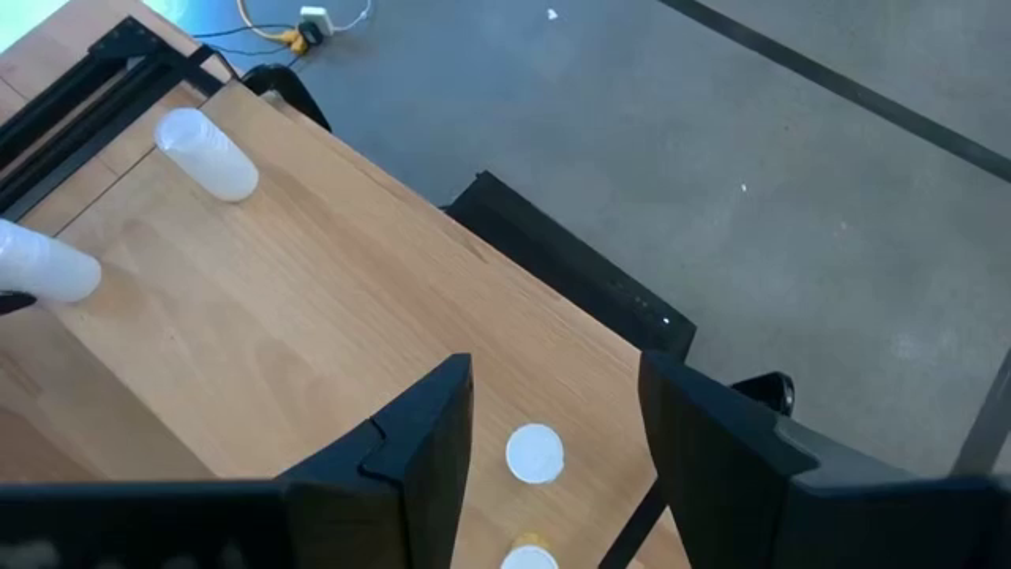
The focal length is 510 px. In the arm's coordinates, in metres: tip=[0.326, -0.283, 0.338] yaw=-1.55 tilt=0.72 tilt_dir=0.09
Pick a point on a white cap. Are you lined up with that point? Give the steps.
White cap: pixel (534, 452)
Where the gripper would land, going straight down: (555, 429)
Offset right in the picture ≈ -0.010 m
Offset up in the picture ≈ -0.010 m
Picture right, in the arm's axes = (cos(yaw), sin(yaw)) = (cos(-1.55), sin(-1.55)) = (0.021, -1.000)
Picture up, in the arm's axes = (-sin(yaw), cos(yaw)) = (1.000, 0.021)
Move = offset right × picture right + offset up × picture up = -0.010 × (0.021, -1.000) + (-0.010) × (1.000, 0.021) = (-0.010, 0.010) m
Target = tip + move = (0.326, -0.283) + (-0.010, 0.010) = (0.316, -0.273) m
Length of the move = √((-0.010)² + 0.010²) = 0.014 m
Lined up (within 0.02 m)? 0.014 < 0.02, so yes
